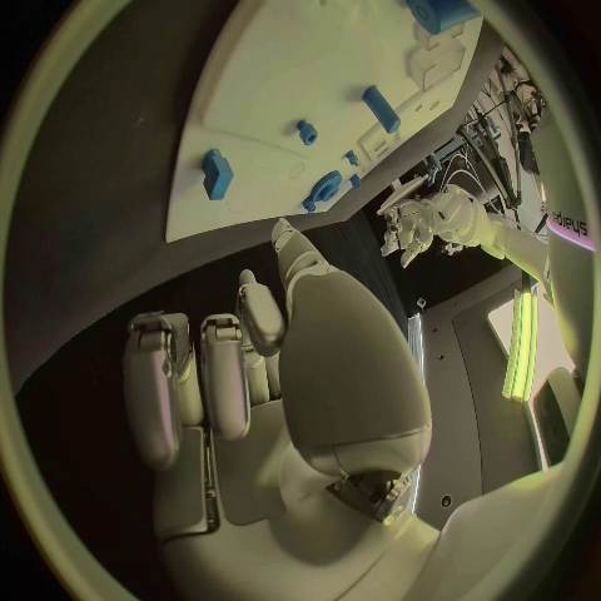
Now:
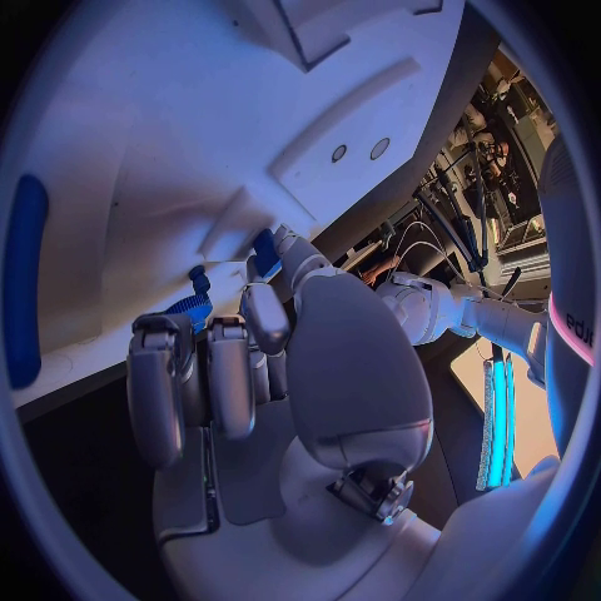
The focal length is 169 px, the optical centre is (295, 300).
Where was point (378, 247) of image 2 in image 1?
[425, 181]
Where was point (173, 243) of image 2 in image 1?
[357, 132]
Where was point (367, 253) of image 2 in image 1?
[413, 187]
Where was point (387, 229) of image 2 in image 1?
[433, 164]
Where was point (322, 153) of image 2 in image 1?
[413, 108]
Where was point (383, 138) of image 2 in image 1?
[436, 101]
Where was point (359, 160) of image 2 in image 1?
[424, 111]
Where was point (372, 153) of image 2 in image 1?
[430, 107]
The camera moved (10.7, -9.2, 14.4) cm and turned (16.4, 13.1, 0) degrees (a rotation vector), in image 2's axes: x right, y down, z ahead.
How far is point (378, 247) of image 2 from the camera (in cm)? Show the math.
Same point in image 1: (425, 181)
Lens distortion: too large to triangulate
Depth by eye ≈ 142.7 cm
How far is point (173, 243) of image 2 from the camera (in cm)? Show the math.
Same point in image 1: (357, 132)
Lens distortion: too large to triangulate
Depth by eye ≈ 8.2 cm
